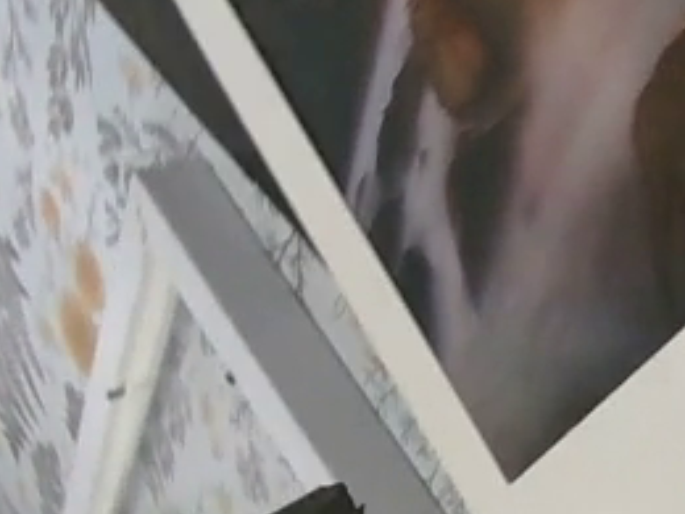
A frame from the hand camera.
**Question:** Is the gap between the camera and the spot at pixel (x=504, y=167) smaller than 68 centimeters?
**Answer:** Yes.

**Question:** what is the distance from camera to the spot at pixel (x=317, y=304) minus the distance to the spot at pixel (x=549, y=330)
No need to be exact. Answer in a sentence.
**Answer:** Seen from the camera, the spot at pixel (x=317, y=304) lies further off than the spot at pixel (x=549, y=330) by about 9 centimeters.

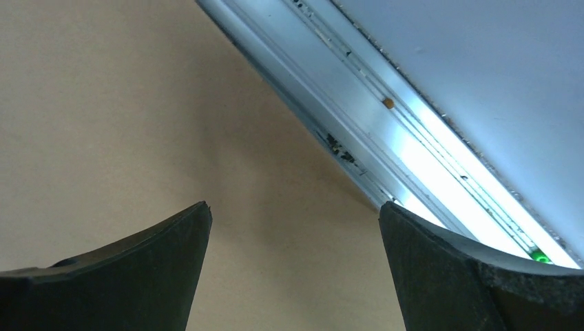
**Question:** Is the gap between the camera and the spot at pixel (x=272, y=114) smaller than 10 centimeters?
**Answer:** No.

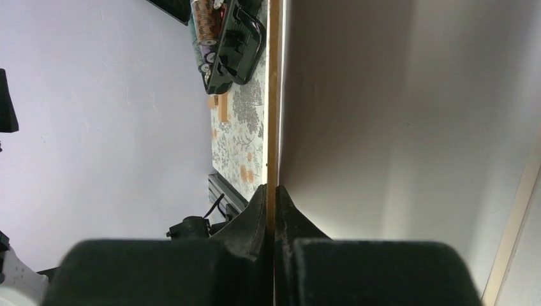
**Question:** Is the gap between the camera and the spot at pixel (x=453, y=180) smaller than 40 centimeters?
**Answer:** Yes.

